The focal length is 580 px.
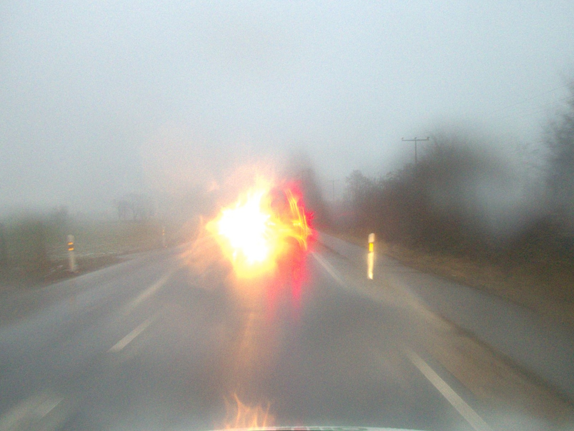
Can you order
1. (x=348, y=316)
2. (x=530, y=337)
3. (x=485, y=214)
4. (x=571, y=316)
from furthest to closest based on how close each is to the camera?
(x=485, y=214) → (x=571, y=316) → (x=348, y=316) → (x=530, y=337)

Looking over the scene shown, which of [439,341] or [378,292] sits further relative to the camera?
[378,292]

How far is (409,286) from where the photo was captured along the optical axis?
552 inches

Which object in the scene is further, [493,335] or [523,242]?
[523,242]

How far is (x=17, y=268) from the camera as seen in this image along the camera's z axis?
2124 centimetres

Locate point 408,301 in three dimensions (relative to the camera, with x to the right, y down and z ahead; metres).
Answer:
(2.35, 1.60, 11.22)

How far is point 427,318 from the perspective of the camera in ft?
31.0

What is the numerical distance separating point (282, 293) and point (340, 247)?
33.4 ft

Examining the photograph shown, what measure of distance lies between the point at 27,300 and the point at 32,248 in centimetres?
1137

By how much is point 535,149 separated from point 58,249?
14218 millimetres

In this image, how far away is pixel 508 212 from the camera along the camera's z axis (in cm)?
1800

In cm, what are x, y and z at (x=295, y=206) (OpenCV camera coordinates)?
(33, -35, 2429)

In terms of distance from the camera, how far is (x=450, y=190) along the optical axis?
2597cm

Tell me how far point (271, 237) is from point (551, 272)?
41.5 ft

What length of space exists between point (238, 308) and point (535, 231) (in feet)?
34.4

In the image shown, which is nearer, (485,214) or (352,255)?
(352,255)

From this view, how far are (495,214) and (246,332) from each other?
13012mm

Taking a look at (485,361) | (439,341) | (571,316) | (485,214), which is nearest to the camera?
(485,361)

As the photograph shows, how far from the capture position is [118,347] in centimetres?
677

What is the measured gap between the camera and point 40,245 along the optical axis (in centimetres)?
2421

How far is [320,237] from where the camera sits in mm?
24446

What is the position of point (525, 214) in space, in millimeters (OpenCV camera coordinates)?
(7483, -12, 18139)

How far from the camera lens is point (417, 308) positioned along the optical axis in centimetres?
1037
